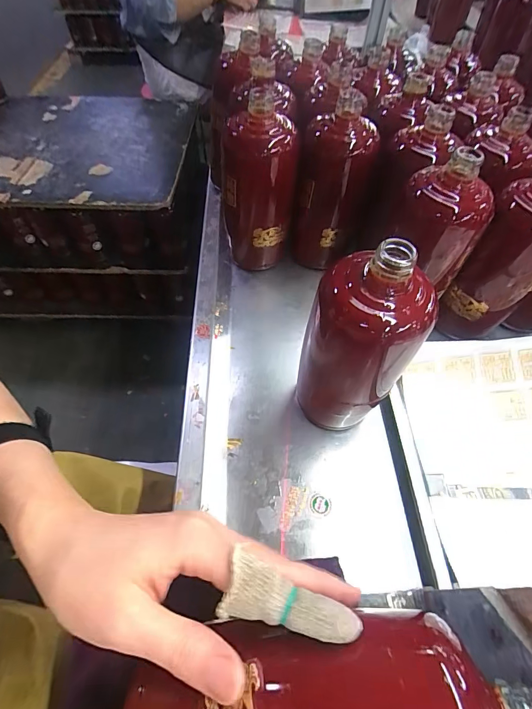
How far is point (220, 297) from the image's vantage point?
0.45 m

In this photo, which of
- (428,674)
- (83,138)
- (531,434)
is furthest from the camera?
(83,138)

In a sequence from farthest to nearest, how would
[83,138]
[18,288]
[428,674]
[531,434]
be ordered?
[18,288] → [83,138] → [531,434] → [428,674]

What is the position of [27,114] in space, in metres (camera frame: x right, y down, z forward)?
(-0.730, -0.734, 1.108)

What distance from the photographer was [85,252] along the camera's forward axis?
3.363 feet

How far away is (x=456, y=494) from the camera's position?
32.8cm

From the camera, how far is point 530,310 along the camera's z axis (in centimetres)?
41.7

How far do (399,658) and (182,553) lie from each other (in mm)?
115

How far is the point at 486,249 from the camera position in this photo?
36.9cm

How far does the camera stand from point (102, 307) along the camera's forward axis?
4.041 feet

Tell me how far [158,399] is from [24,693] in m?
0.94

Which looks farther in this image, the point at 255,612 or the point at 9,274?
the point at 9,274

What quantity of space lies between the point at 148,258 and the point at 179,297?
0.642 ft

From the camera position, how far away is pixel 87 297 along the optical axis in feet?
3.98

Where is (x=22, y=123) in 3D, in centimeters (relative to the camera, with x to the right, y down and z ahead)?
(-73.6, -70.0, 109.4)

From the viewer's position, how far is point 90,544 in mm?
189

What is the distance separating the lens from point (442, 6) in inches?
43.04

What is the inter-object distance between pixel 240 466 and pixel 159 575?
0.16 meters

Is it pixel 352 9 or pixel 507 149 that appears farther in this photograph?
pixel 352 9

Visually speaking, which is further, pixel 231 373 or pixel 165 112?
pixel 165 112

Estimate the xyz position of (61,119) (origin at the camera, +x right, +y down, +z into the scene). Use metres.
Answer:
(-0.657, -0.754, 1.162)

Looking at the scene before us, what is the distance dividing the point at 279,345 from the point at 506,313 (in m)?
0.26

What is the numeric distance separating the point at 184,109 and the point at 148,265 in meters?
0.57
